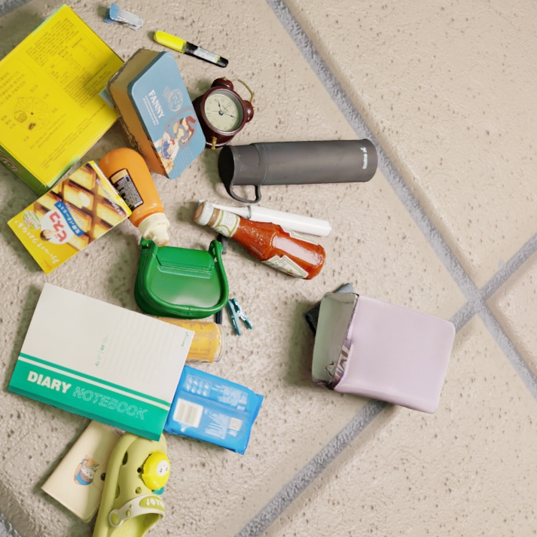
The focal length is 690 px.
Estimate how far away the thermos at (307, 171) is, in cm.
105.5
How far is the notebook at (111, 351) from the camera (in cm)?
89.3
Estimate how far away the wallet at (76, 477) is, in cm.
91.2
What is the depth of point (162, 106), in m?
0.901
